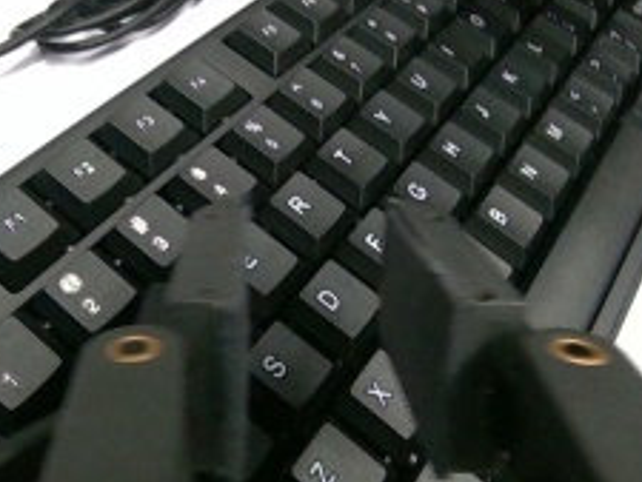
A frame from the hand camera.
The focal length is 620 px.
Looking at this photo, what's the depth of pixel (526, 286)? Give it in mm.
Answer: 151 millimetres.
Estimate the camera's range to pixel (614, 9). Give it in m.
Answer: 0.222 metres.
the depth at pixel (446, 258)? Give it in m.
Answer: 0.086 metres.
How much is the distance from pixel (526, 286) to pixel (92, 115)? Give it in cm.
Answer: 11.1 centimetres.
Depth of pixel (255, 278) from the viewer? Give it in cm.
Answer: 12.9 centimetres.
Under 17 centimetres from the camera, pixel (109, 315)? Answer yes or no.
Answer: Yes.
